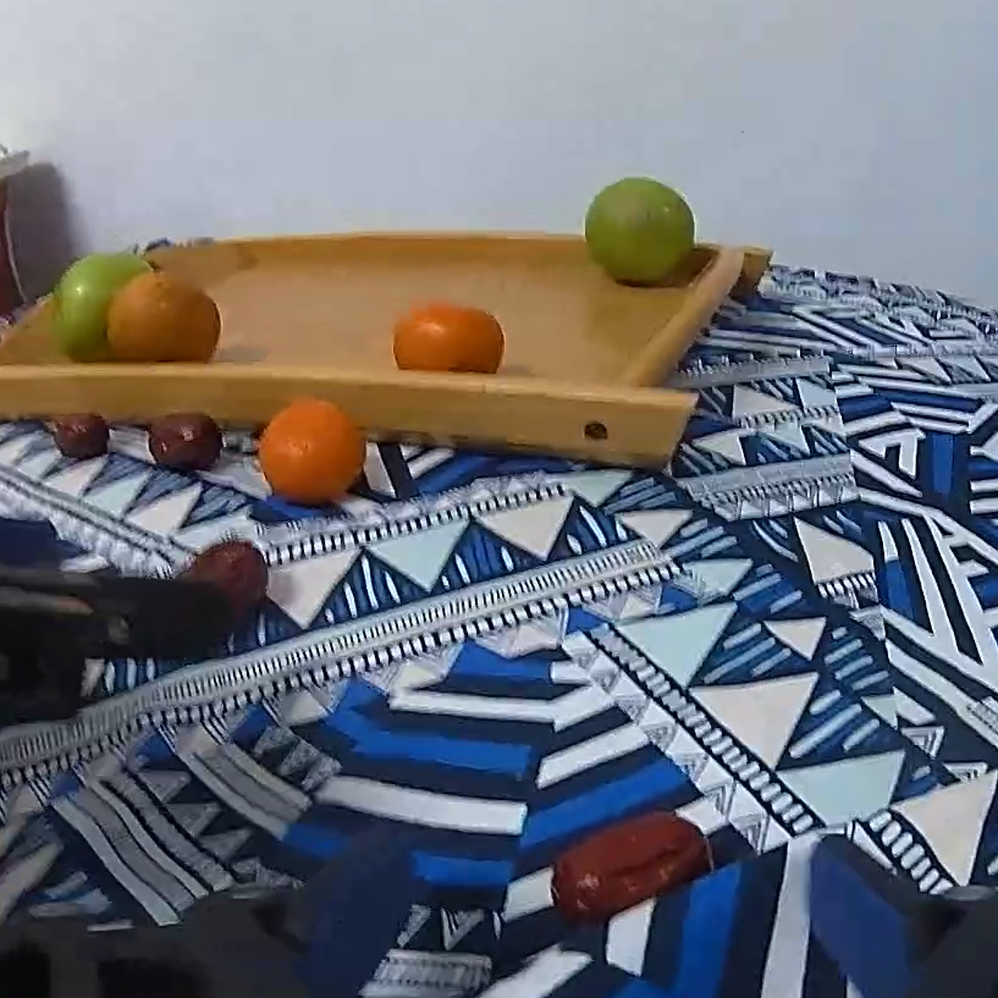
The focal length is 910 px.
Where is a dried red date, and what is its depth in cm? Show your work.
Location: (627, 863)
Opposite edges: (552, 897), (700, 832)
Size in pixels = sqrt((700 - 552)^2 + (897 - 832)^2) = 162 px
Real size: about 3.1 cm
Distance from the camera = focal length * real size / size in pixels = 910 * 3.1 / 162 = 17.4 cm
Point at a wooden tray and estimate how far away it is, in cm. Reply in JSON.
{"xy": [308, 305], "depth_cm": 44.9}
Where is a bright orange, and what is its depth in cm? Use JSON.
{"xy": [437, 334], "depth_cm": 31.0}
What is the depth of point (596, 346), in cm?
38.0
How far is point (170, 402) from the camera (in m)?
0.33
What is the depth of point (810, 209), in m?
0.62
